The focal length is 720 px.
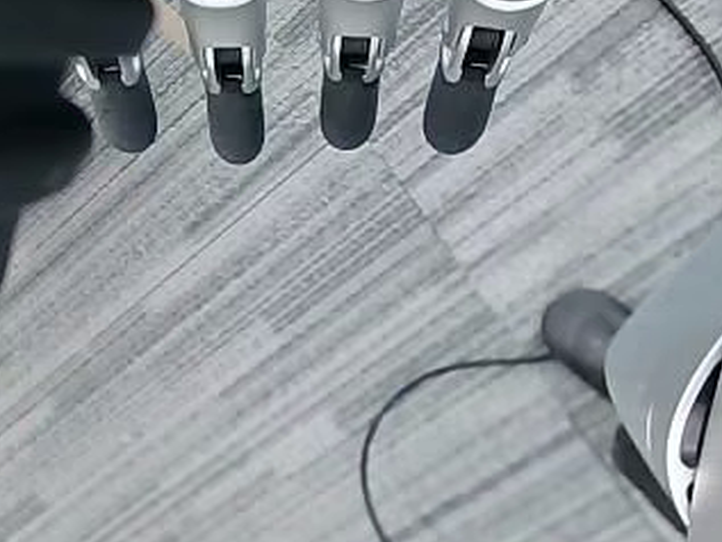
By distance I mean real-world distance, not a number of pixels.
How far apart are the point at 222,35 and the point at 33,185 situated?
0.278ft

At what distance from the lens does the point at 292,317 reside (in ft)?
2.141

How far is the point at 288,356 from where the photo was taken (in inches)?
25.66

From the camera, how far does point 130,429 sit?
26.58 inches

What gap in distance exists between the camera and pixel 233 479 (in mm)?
657

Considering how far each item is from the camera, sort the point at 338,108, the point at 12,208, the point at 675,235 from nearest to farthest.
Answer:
the point at 12,208 < the point at 338,108 < the point at 675,235

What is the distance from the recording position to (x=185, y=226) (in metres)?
0.672

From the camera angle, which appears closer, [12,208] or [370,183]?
[12,208]

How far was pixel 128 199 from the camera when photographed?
2.239 feet

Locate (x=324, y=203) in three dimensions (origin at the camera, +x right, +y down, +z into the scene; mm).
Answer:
(-33, -59, 650)

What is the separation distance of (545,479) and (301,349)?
22.2 centimetres

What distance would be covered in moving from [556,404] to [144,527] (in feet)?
1.287

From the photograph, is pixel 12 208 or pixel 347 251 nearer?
pixel 12 208

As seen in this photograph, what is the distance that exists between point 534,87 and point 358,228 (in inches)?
6.84

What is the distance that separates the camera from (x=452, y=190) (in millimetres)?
633

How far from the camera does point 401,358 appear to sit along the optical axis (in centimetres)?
63.6

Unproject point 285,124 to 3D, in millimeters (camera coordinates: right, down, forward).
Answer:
(-68, -132, 657)

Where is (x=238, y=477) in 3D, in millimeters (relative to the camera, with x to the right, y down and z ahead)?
(-113, 193, 656)

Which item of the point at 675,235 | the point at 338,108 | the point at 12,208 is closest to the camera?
the point at 12,208

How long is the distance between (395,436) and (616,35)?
0.359 meters

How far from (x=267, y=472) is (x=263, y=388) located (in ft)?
0.256

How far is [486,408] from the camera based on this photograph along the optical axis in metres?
0.624

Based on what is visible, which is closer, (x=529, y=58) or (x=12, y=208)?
(x=12, y=208)
